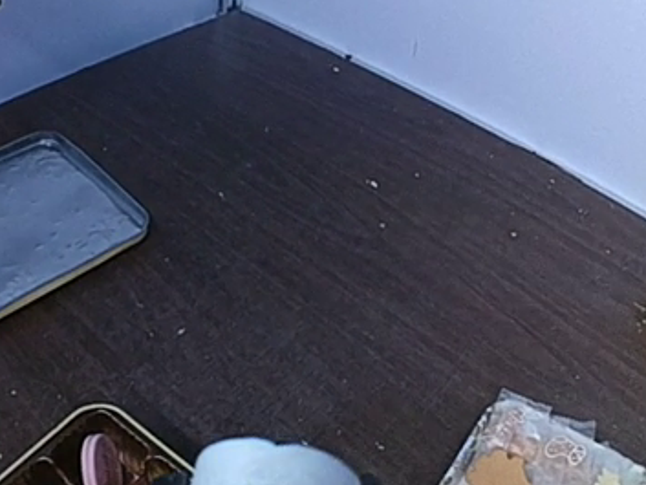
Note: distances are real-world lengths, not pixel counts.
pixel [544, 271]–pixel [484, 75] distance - 0.261 m
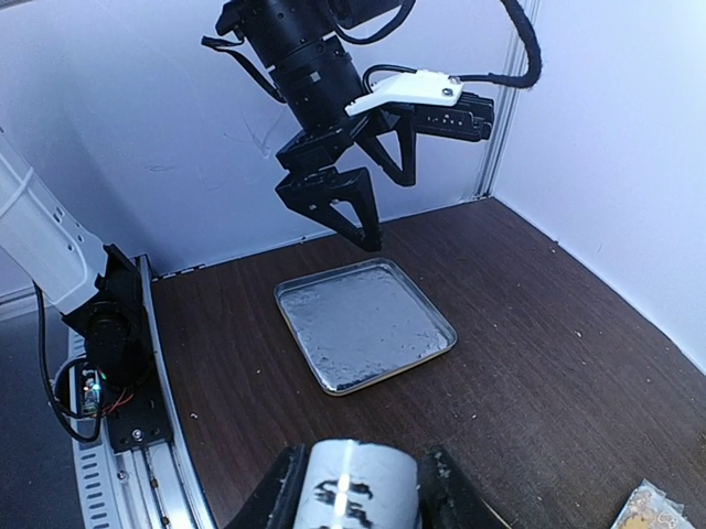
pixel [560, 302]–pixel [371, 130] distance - 0.451 m
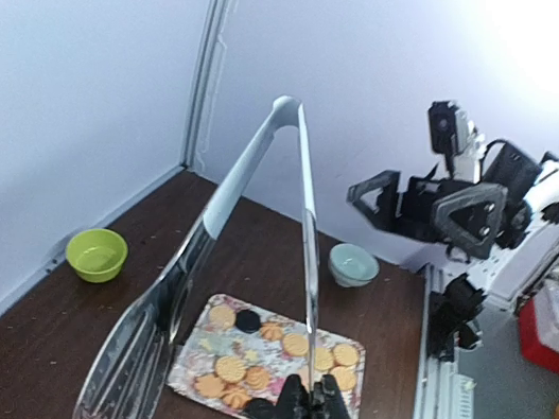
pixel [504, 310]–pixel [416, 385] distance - 0.417 m
